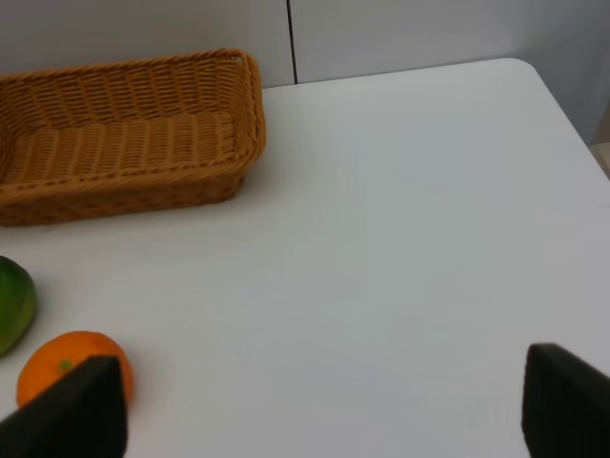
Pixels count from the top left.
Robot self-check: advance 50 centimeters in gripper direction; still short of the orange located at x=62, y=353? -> no
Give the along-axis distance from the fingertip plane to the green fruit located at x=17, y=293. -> approx. 0.288 meters
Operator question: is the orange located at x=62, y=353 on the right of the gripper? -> no
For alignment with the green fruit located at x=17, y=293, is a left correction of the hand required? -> yes
